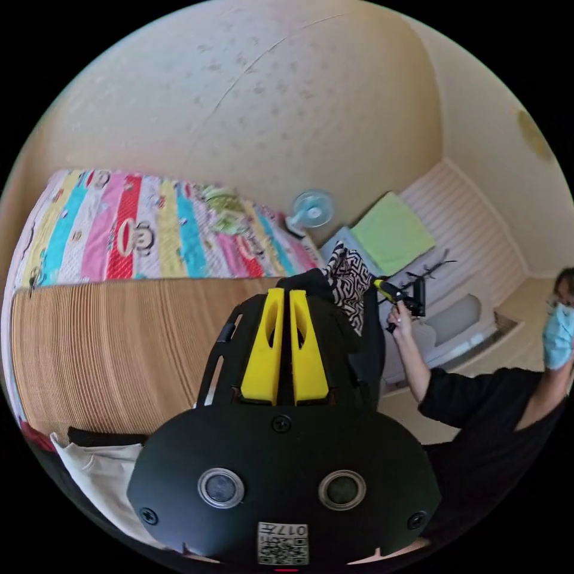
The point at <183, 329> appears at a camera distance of 525 millimetres.
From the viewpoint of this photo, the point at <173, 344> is 472 millimetres away.
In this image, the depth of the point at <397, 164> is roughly 1561 millimetres.
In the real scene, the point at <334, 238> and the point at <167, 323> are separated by 2413 millimetres, point to point.
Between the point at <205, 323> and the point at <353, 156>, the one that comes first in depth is the point at <205, 323>.
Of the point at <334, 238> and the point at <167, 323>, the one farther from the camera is the point at <334, 238>.
